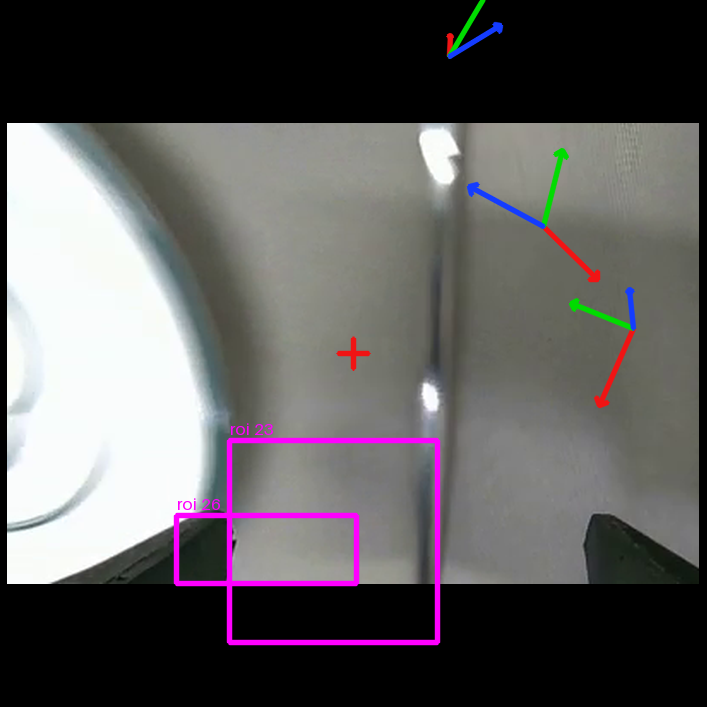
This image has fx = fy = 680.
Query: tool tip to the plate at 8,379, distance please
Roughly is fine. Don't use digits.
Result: twelve centimetres
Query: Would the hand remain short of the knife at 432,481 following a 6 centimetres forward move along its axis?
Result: no
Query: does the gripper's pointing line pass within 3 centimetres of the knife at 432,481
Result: yes
